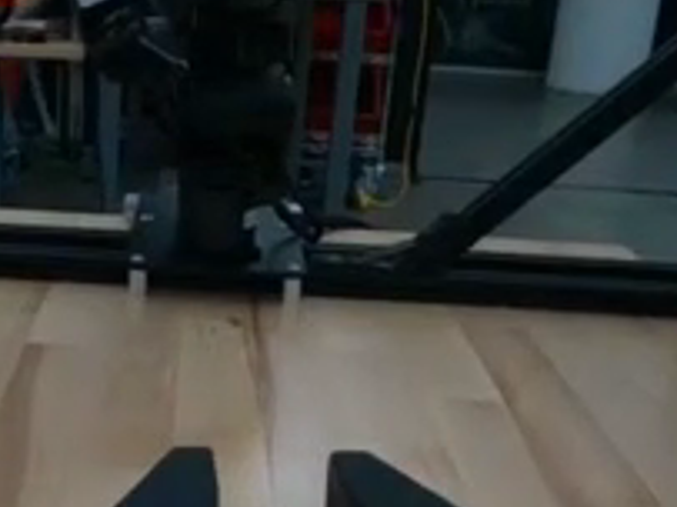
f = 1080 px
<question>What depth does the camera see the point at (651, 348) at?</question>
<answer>73.3 cm</answer>
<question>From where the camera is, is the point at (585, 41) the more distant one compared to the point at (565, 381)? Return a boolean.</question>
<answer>True</answer>
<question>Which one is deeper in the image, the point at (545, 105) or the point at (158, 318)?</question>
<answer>The point at (545, 105)</answer>
